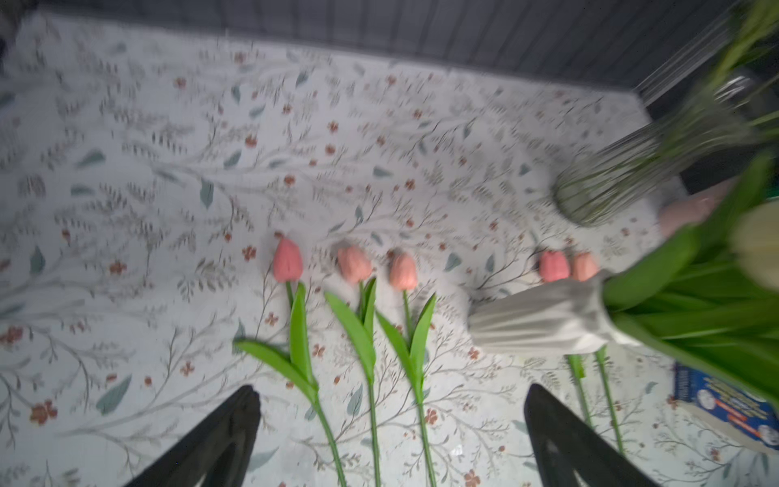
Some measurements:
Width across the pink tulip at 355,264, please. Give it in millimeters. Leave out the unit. 34
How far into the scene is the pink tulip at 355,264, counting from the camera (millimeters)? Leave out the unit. 319
